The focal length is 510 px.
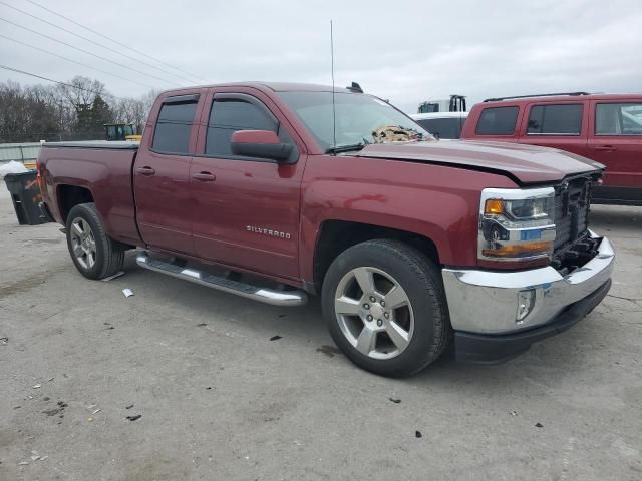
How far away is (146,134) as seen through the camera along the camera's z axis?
466 centimetres

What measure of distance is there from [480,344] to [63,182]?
467cm

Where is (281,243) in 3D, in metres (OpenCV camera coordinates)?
(-0.28, 0.02, 3.60)

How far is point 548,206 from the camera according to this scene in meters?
2.80

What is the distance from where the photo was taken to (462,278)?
2744 mm

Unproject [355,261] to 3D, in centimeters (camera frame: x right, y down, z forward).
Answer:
(21, 13, 318)

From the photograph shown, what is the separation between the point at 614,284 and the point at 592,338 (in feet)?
4.85

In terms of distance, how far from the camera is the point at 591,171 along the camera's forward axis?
3416 mm

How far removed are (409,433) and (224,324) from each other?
203cm

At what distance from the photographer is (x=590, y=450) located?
2465mm

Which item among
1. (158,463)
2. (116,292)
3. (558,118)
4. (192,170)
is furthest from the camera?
(558,118)

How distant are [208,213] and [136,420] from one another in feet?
5.53

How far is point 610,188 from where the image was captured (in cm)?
738

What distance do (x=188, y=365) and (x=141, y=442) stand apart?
0.87 m

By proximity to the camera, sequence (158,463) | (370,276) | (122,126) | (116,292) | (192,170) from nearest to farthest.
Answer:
1. (158,463)
2. (370,276)
3. (192,170)
4. (116,292)
5. (122,126)

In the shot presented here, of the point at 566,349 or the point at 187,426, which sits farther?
the point at 566,349

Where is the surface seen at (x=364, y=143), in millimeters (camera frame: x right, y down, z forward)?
(317, -702, 3723)

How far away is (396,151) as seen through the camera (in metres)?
3.27

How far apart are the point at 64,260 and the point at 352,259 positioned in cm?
488

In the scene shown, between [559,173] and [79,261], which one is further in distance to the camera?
[79,261]

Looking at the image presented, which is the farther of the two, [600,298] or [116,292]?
[116,292]

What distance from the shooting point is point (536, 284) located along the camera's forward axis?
8.84 ft

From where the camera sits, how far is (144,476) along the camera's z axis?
7.91ft
